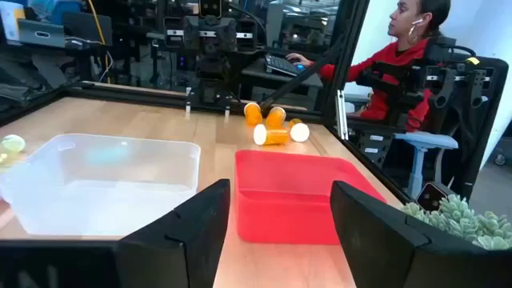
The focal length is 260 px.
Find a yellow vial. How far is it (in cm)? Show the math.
Position in the image: (273, 136)
Endpoints: (254, 134), (289, 134)
Size in pixels = 289 − 254 = 35 px
Physical size ≈ 8.5 cm
Distance = focal length × physical size ÷ size in pixels = 260 × 8.5 ÷ 35 = 63.1 cm
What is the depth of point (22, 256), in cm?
3.5
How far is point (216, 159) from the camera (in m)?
0.490
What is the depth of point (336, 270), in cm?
29.2
